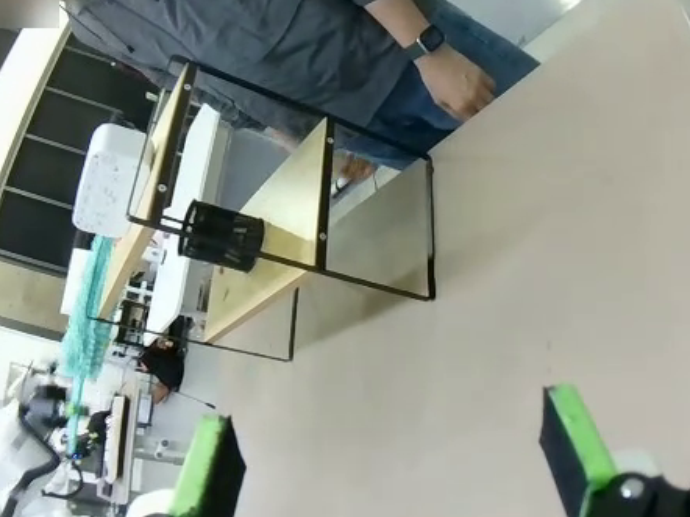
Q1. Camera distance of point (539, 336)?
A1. 50.4 centimetres

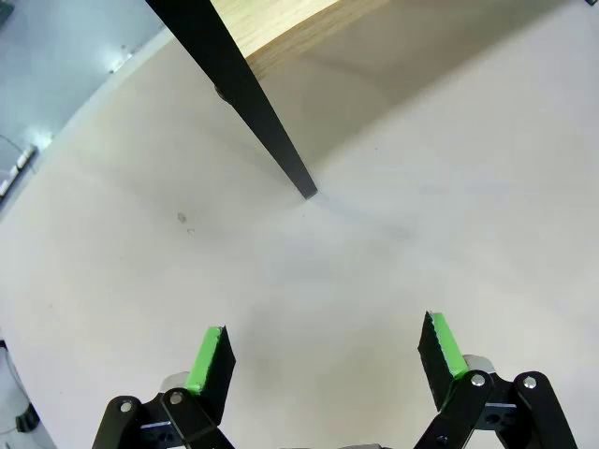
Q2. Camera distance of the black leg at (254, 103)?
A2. 10.8 centimetres

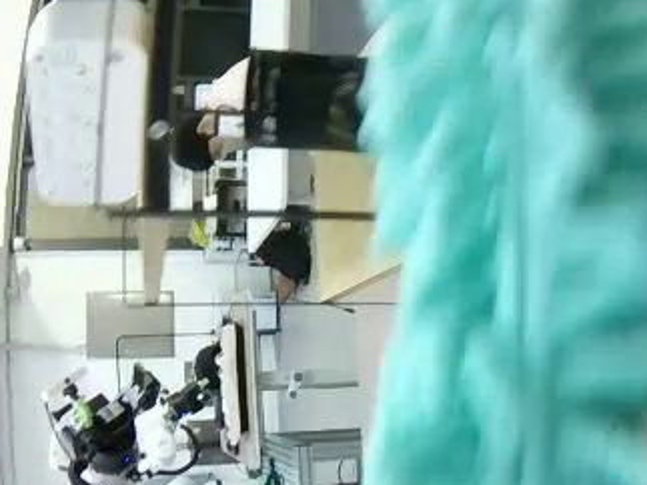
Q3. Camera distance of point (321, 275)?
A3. 73.6 centimetres

